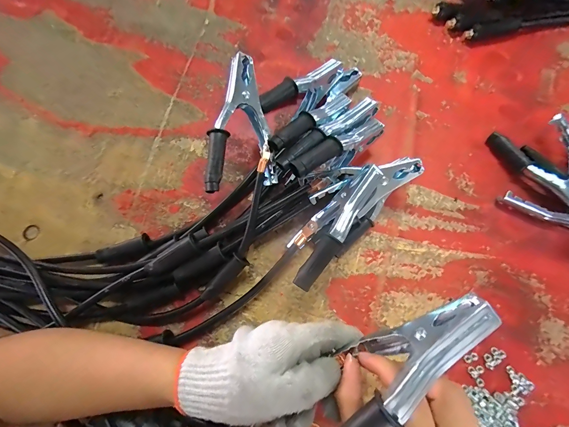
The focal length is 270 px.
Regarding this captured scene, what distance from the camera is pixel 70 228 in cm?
35.3

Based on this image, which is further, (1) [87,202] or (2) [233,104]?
(1) [87,202]

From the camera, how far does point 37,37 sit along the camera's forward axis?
1.498ft

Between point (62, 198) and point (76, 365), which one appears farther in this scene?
point (62, 198)

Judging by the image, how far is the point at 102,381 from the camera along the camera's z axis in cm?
22.2

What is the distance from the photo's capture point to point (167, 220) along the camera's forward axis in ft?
1.160

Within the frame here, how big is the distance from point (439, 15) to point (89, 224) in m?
0.593

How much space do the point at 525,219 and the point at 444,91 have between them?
0.681ft

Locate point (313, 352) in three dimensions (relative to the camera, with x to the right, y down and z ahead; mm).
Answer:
(23, 108, 212)

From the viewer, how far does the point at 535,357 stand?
1.020 ft

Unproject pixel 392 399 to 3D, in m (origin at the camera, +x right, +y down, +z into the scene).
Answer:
(0.062, 0.107, 0.157)

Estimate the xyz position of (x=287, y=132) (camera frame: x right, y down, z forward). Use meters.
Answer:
(0.003, -0.089, 0.298)

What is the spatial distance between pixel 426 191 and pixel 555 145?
200 mm

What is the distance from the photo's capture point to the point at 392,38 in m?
0.424

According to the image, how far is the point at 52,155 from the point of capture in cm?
38.0

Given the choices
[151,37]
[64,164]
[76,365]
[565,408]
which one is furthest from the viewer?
[151,37]

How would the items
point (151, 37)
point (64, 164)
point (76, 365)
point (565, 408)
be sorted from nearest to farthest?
point (76, 365), point (565, 408), point (64, 164), point (151, 37)

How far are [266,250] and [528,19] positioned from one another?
544mm

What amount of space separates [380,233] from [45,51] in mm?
597

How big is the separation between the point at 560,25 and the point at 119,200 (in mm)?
719

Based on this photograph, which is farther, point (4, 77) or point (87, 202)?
point (4, 77)

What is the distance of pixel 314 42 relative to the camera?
1.390ft

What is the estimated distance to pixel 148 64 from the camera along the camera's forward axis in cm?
42.0
